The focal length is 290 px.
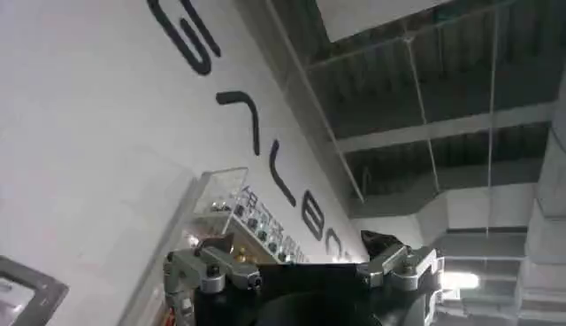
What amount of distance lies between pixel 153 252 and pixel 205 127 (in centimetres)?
16.5

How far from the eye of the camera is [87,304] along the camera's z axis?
0.231 metres

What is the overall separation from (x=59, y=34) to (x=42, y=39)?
0.59 inches

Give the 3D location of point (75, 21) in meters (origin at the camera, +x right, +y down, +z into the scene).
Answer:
(-0.174, -0.123, 0.249)

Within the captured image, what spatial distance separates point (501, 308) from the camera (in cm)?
114.0

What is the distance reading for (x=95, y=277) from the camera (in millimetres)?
240

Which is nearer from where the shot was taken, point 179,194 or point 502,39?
point 179,194

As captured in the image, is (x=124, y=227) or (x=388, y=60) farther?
(x=388, y=60)

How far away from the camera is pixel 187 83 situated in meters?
0.357

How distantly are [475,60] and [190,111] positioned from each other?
0.714 metres

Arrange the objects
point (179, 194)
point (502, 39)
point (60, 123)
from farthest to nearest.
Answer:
point (502, 39) → point (179, 194) → point (60, 123)

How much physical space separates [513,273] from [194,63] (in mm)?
1282

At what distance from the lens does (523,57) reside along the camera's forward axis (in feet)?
2.177

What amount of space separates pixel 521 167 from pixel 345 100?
0.496 meters

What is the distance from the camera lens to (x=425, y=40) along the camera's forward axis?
687mm

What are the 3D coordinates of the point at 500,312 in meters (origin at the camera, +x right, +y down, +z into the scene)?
(0.906, 0.601, 1.140)

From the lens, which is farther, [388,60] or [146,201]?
[388,60]

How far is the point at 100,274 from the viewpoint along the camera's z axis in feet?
0.796

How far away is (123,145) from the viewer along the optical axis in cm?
27.4

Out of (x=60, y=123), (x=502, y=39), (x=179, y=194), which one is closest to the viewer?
(x=60, y=123)

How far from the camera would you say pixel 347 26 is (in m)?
0.486

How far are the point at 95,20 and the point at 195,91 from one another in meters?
0.127

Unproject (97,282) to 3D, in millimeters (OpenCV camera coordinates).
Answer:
(-150, 101, 241)
